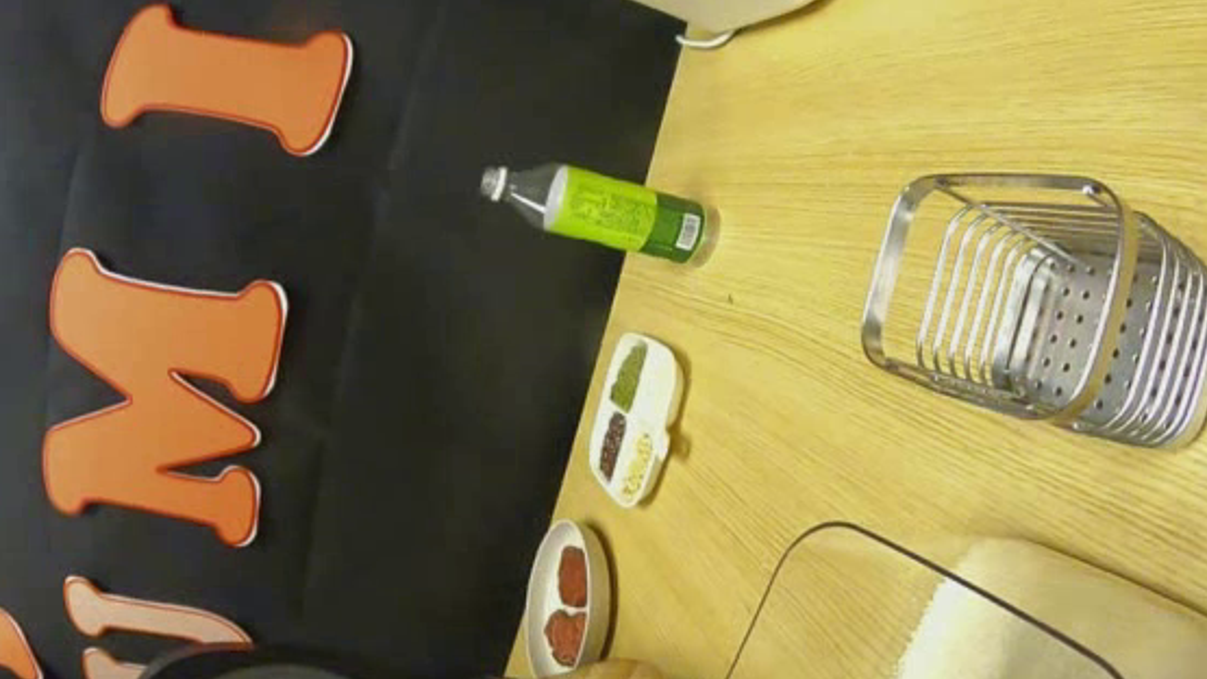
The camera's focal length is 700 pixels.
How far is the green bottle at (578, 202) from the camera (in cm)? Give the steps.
Physical size ≈ 20.5 cm
Edges: (484, 180), (713, 235)
Size in pixels = √((713 - 484)² + (235 - 180)²) = 236 px
Depth = focal length · physical size / size in pixels = 700 · 20.5 / 236 = 60.8 cm
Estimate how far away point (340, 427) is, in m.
0.840
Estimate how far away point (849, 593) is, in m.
0.356
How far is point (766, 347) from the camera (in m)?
0.500
